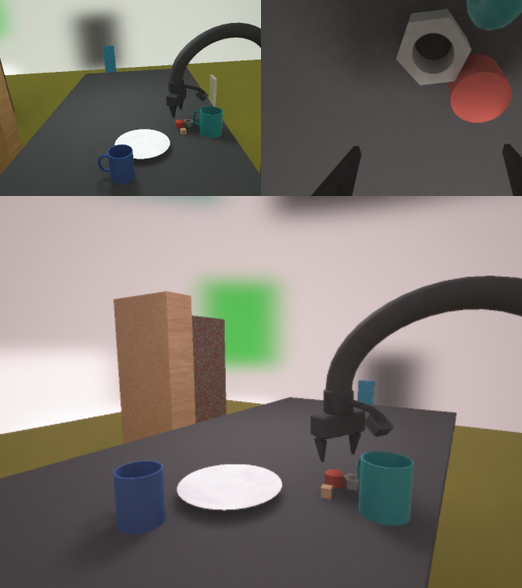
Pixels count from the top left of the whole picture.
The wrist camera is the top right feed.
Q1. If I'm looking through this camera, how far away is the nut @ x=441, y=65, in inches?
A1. 5.3 inches

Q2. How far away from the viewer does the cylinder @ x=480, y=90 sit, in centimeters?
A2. 12.3 centimeters

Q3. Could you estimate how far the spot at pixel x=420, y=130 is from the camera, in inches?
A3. 7.2 inches

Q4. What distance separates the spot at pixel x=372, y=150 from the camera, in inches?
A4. 8.2 inches

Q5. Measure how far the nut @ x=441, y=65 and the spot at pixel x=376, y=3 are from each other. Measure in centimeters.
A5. 5.3 centimeters

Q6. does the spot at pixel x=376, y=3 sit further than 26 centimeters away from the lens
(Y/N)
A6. N

